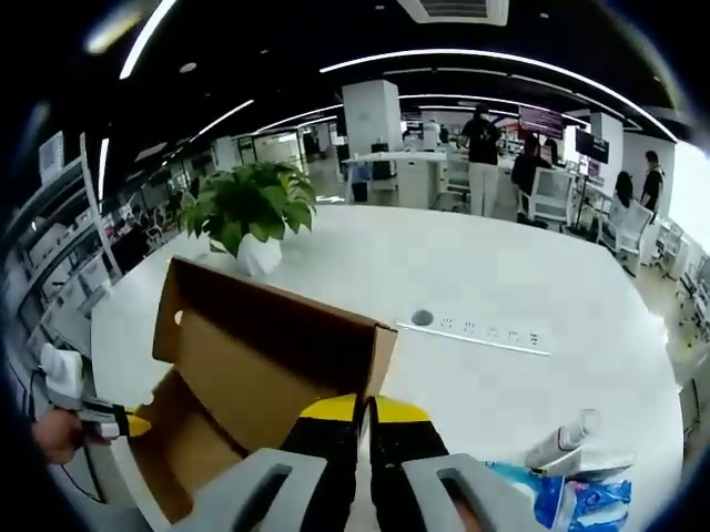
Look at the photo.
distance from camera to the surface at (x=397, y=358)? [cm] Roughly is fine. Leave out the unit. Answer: 35
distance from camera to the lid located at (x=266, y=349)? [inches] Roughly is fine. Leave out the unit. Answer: 7
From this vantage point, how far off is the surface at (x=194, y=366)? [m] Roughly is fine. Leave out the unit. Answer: 0.21
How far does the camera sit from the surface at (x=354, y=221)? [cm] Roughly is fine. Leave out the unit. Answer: 85
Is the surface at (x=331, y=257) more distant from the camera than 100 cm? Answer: No.
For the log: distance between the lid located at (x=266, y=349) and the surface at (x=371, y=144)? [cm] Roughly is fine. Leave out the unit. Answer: 552
